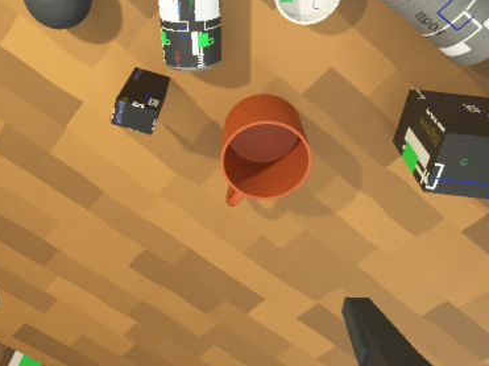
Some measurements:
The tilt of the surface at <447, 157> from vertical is 89°.
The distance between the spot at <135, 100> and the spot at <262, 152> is 0.163 m.
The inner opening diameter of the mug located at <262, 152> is 0.078 m.
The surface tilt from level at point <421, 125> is 90°.
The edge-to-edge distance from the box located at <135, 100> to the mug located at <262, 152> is 0.065 m.
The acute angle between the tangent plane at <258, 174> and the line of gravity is 1°.
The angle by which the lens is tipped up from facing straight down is 32°.
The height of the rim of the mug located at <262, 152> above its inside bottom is 0.065 m.
